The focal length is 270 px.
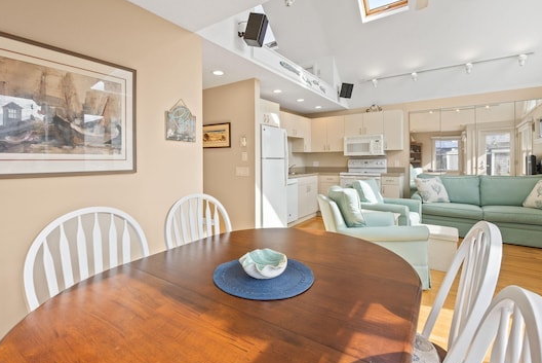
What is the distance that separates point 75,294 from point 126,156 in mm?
1249

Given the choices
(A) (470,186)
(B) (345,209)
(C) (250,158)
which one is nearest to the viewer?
(B) (345,209)

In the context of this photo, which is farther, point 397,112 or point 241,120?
point 397,112

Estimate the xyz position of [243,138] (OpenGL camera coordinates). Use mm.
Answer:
(-379, 589, -3606)

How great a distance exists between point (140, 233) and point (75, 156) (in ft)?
2.64

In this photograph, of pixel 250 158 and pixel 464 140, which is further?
pixel 464 140

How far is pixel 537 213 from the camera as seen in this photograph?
368cm

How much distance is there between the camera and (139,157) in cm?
202

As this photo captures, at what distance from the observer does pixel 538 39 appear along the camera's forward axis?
12.5 feet

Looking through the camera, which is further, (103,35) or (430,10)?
(430,10)

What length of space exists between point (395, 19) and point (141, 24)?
361 centimetres

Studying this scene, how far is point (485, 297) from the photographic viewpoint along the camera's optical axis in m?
0.78

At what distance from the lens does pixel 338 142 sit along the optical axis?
5720 millimetres

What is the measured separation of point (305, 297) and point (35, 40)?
6.38 ft

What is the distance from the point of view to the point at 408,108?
5.18m

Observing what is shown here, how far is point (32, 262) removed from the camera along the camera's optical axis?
3.13 ft

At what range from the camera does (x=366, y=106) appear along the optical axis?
5568 millimetres

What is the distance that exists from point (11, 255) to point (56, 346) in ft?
3.92

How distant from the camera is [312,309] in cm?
83

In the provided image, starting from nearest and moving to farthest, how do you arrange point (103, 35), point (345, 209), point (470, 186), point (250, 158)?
point (103, 35) → point (345, 209) → point (250, 158) → point (470, 186)

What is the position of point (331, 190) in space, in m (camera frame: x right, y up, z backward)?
(0.58, -0.08, -2.73)

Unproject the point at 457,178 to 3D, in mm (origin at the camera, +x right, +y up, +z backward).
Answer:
(2998, 65, -4591)

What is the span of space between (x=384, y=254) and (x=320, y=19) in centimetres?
407
